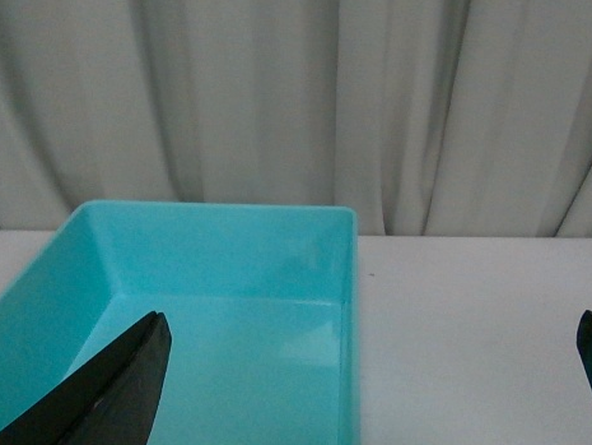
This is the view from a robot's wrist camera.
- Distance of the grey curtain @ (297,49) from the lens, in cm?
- Roughly 46.1 cm.
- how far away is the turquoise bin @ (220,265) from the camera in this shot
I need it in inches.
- I'd estimate 18.7 in.
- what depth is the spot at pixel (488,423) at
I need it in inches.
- I'd estimate 14.5 in.
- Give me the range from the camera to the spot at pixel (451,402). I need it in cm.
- It's 38.6 cm away.
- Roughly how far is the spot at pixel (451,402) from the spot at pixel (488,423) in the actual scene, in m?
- 0.030 m or so.
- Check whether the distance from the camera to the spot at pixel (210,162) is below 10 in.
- nope
